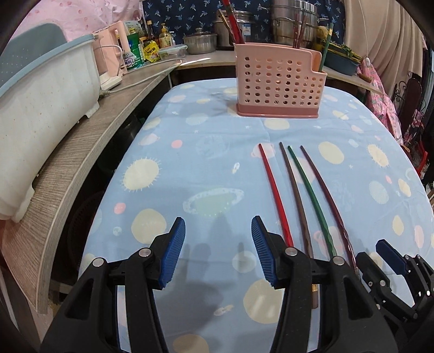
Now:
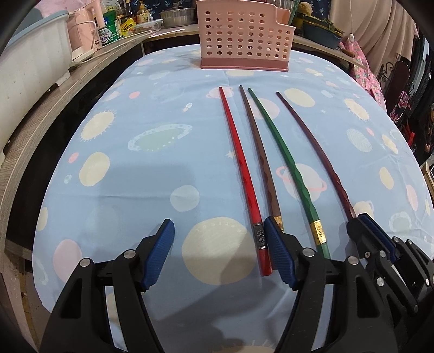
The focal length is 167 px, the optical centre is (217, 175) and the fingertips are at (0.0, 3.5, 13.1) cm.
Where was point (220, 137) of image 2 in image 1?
[267, 205]
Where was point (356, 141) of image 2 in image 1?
[376, 195]
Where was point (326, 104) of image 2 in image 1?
[353, 157]
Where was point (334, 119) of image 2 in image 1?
[359, 173]
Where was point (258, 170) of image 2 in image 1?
[300, 236]
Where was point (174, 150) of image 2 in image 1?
[230, 217]
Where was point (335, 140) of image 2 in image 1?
[360, 197]
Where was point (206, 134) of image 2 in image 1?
[256, 201]
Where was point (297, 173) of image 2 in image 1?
[329, 235]
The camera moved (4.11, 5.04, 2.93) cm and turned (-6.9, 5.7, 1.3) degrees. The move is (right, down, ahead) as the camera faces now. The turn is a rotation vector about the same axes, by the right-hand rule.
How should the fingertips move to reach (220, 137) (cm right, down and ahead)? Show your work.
In image 1: (267, 205)
Lens distortion: small
Corrected for the turn = (267, 205) rotated by (6.9, -5.7, -1.3) degrees = (249, 183)
Shift in y = 183 - 137 = 46 px
Pixels from centre = 183 - 175 = 8 px
Depth = (focal length * move down - pixels from centre * move ahead) / shift = (167 * 5.04 - 8 * 2.93) / 46 = (841.68 - 23.44) / 46 = 818.24 / 46 = 17.8 cm
Right of the camera ~ 0.3 cm
Down from the camera ~ -4.2 cm
From the fingertips = (right, down, depth) - fingertips = (0.3, -4.2, 17.8) - (0.0, 3.5, 13.1) = (0.3, -7.7, 4.7) cm
Between the fingers? no
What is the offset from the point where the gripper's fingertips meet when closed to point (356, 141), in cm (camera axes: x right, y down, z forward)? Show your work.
In image 1: (376, 195)
Lens distortion: too large to triangulate
Depth by eye ~ 17.1 cm
Right of the camera ~ 19.5 cm
Down from the camera ~ -4.8 cm
From the fingertips = (right, down, depth) - fingertips = (19.5, -4.8, 17.1) - (0.0, 3.5, 13.1) = (19.5, -8.3, 4.0) cm
Between the fingers? no
